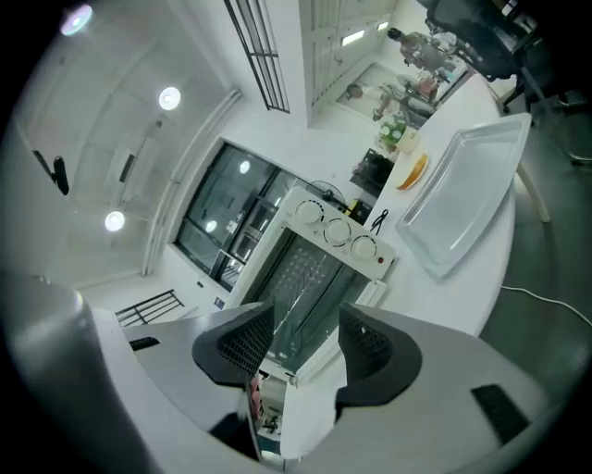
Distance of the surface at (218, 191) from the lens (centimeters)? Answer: 341.0 centimeters
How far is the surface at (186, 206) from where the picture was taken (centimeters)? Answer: 336.1 centimeters
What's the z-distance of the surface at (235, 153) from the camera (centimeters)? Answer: 334.8 centimeters
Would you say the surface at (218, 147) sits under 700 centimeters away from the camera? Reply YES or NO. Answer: YES
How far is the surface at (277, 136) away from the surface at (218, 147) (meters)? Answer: 1.840 meters
